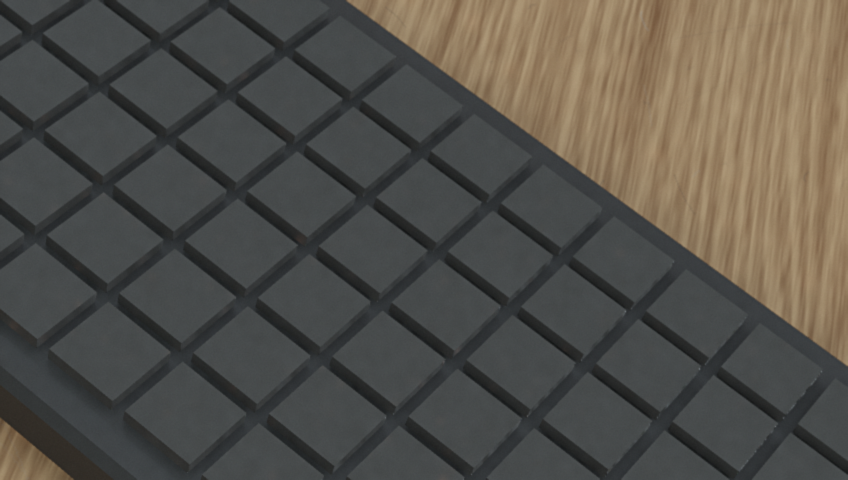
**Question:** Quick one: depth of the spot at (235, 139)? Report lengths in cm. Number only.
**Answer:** 41.9

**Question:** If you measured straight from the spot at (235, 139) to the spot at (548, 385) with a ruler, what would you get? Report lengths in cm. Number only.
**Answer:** 8.3

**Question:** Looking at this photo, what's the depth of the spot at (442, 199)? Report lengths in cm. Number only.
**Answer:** 42.2

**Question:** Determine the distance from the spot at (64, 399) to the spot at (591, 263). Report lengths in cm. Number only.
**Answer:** 11.4

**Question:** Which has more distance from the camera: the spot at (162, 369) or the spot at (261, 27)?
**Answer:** spot at (261, 27)

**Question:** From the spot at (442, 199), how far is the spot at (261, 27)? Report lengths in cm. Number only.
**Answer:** 5.8

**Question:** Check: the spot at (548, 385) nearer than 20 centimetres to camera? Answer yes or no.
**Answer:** No

